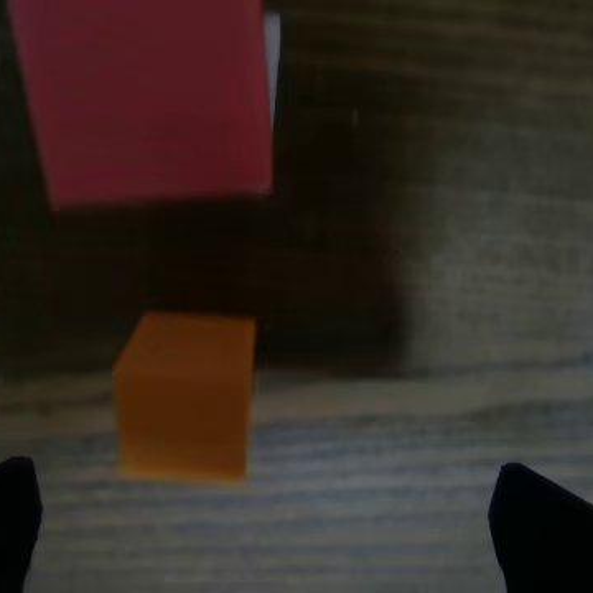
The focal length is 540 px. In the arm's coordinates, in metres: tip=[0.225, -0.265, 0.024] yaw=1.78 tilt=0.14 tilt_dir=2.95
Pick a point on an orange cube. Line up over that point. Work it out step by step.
Orange cube: at (185, 396)
Spot straight below the gripper: (261, 395)
Error right in the picture ≈ -0.013 m
Error up in the picture ≈ 0.015 m
Picture right, in the arm's axes = (cos(yaw), sin(yaw)) = (cos(1.78), sin(1.78)) = (-0.208, 0.978)
Picture up, in the arm's axes = (-sin(yaw), cos(yaw)) = (-0.978, -0.208)
Move = error right · picture right + error up · picture up = -0.013 · (-0.208, 0.978) + 0.015 · (-0.978, -0.208) = (-0.012, -0.016) m
Goal = tip + move = (0.225, -0.265) + (-0.012, -0.016) = (0.213, -0.281) m
Length of the move = √((-0.012)² + (-0.016)²) = 0.02000 m
Lined up before the move (within 0.02 m)? 0.02000 ≥ 0.02, so no
